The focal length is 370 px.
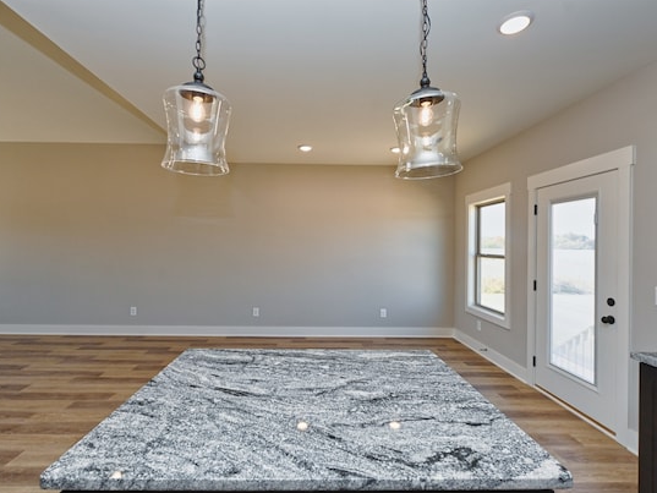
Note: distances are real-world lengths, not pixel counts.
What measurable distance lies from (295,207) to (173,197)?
6.03ft

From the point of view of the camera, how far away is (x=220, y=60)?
2424 mm

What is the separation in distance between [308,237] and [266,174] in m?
1.17

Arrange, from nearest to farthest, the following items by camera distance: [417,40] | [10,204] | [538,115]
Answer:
[417,40], [538,115], [10,204]

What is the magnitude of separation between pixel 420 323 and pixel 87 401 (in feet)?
14.0

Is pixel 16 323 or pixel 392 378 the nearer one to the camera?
pixel 392 378

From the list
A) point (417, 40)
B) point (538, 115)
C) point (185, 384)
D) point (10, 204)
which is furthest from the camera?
point (10, 204)

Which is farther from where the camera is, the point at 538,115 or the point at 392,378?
the point at 538,115

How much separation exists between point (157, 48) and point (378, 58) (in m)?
1.41

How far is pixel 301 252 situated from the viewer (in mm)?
5559

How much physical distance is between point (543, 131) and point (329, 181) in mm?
2920

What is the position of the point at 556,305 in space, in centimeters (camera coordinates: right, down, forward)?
(206, 53, 334)

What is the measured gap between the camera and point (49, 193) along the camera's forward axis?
5387 mm

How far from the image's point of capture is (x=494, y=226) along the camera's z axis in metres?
4.76

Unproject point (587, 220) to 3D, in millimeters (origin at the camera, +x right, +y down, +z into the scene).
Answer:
(2068, -207, 2945)

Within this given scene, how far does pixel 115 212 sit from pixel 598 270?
5.89 m

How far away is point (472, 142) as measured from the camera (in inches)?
168

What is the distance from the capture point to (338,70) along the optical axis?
8.39 feet

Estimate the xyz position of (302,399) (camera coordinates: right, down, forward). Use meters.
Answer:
(-0.08, 0.50, 1.19)

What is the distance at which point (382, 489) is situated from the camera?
2.57 feet

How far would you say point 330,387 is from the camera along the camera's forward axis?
1.31 meters

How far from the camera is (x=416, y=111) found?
1406 millimetres

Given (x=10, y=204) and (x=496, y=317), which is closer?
(x=496, y=317)
